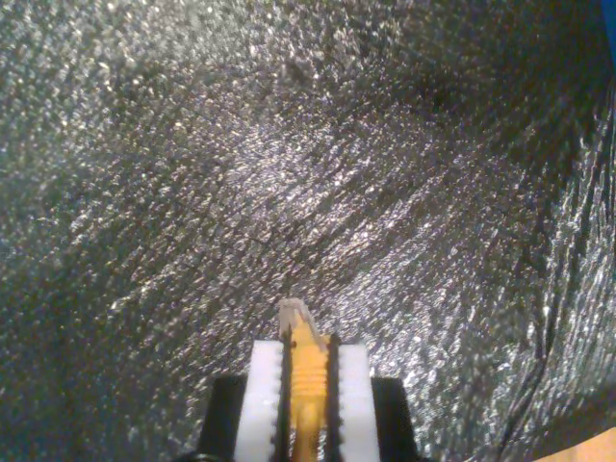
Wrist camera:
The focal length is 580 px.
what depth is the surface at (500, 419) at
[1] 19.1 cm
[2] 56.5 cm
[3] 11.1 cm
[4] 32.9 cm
[4] 32.9 cm
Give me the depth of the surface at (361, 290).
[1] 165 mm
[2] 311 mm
[2] 311 mm
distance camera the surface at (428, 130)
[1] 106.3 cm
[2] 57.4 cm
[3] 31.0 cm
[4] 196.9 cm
[3] 31.0 cm
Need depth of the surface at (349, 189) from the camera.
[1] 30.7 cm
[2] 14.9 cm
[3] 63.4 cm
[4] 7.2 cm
[1] 30.7 cm
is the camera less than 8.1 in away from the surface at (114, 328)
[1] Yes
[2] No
[2] No
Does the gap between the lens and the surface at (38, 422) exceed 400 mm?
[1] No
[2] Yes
[1] No
